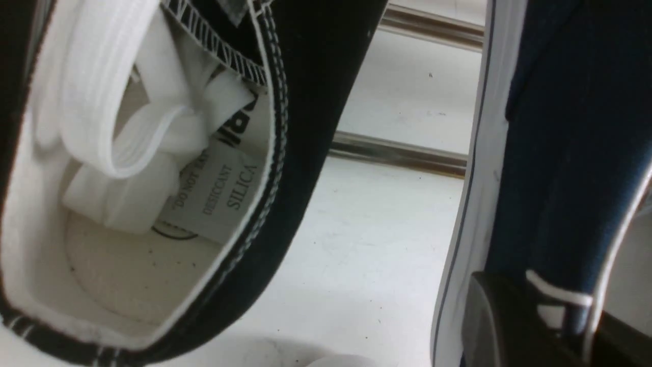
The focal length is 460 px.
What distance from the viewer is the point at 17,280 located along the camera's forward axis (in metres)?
0.08

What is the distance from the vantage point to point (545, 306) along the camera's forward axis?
96 mm

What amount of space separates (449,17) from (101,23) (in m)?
0.23

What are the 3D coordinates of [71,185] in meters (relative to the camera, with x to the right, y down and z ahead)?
(-0.065, -0.001, 0.116)

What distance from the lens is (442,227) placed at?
0.26 meters

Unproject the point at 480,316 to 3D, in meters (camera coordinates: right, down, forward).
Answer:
(0.035, 0.029, 0.106)

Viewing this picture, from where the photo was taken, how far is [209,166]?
0.13 meters

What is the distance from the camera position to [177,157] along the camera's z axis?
125 millimetres

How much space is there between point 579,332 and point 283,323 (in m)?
0.16

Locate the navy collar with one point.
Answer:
[560, 152]

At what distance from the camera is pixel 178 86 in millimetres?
116

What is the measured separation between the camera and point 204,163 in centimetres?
13.2

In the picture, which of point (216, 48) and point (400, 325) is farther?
point (400, 325)

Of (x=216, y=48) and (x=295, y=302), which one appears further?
(x=295, y=302)

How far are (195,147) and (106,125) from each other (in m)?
0.04

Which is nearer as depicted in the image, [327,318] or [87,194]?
[87,194]

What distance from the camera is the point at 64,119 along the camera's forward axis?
8.6 cm

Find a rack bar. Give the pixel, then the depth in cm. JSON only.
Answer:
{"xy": [397, 151], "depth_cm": 26.1}

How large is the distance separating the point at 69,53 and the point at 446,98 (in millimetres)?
227
